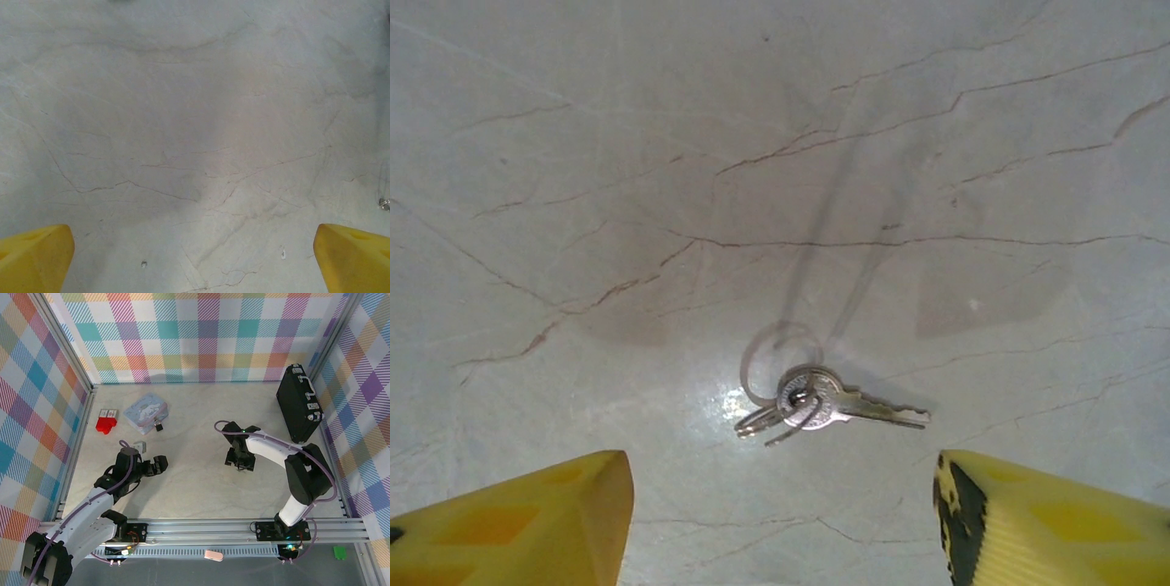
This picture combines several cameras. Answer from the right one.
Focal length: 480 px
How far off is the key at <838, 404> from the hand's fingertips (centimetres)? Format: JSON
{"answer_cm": 3.3}
